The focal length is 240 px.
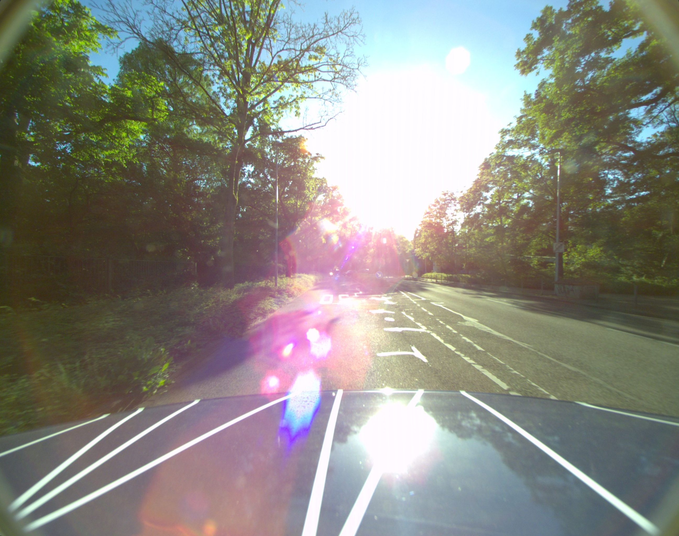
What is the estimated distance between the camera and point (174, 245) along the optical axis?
545 inches

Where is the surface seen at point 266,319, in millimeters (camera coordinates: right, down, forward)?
(-2479, 1608, 7923)

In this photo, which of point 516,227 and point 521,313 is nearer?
point 521,313

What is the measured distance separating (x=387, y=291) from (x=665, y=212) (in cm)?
1673

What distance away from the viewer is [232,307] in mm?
6936

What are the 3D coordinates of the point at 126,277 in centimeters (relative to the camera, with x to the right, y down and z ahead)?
(-812, 26, 902)

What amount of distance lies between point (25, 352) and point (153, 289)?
26.7 feet

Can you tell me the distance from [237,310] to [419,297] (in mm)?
10381

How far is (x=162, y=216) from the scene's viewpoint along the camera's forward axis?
1216 centimetres

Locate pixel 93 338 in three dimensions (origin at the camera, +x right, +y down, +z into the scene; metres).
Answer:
(-3.73, 1.02, 3.60)

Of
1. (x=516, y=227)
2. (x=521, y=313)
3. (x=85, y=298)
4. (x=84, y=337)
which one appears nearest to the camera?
(x=84, y=337)

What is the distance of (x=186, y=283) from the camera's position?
40.8 feet

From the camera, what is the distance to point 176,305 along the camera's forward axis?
20.6 ft

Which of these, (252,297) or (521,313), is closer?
(252,297)

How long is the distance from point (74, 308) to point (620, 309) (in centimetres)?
2026

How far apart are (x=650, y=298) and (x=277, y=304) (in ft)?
63.5

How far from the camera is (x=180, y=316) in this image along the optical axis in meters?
5.26

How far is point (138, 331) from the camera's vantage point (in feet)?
15.1

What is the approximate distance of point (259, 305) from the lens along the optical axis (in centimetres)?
812

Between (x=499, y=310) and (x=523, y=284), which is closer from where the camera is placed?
(x=499, y=310)

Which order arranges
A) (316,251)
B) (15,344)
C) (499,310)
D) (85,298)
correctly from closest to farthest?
(15,344) → (85,298) → (499,310) → (316,251)

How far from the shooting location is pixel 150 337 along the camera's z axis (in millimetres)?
4509

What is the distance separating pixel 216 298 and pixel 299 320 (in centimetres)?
259
